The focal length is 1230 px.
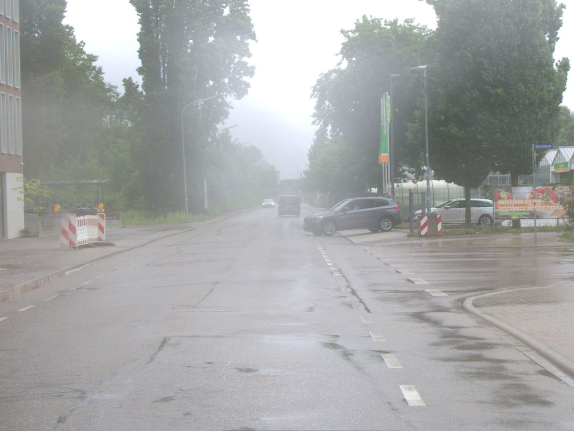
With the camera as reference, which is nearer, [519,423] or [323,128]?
[519,423]

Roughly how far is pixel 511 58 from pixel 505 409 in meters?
38.6

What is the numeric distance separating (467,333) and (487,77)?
1307 inches

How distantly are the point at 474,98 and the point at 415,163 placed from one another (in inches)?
981

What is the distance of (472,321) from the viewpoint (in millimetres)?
15833

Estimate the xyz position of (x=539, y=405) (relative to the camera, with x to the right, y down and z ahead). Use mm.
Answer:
(1979, 1477, 9622)

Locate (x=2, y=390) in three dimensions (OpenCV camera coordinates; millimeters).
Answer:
(-2513, 1538, 10901)

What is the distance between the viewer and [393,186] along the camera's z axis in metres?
69.1

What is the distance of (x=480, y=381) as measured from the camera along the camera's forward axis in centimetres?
1076

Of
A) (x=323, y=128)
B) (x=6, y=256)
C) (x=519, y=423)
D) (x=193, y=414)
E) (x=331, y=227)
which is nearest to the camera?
(x=519, y=423)

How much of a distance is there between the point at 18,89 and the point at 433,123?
20623 millimetres

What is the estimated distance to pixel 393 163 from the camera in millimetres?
70107

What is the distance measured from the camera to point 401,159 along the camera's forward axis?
71588mm

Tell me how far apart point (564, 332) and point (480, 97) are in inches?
1305

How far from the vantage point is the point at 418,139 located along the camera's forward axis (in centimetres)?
7159

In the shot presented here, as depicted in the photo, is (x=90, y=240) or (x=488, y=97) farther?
(x=488, y=97)

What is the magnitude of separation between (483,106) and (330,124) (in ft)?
95.6

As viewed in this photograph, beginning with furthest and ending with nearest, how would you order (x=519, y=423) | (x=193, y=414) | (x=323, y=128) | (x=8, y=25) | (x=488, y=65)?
1. (x=323, y=128)
2. (x=8, y=25)
3. (x=488, y=65)
4. (x=193, y=414)
5. (x=519, y=423)

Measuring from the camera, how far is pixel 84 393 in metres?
10.4

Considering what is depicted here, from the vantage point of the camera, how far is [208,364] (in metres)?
12.1

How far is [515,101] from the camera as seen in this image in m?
46.2

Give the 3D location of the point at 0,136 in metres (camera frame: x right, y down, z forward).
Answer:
(-13.55, -3.71, 58.39)

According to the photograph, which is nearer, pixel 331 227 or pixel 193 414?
pixel 193 414
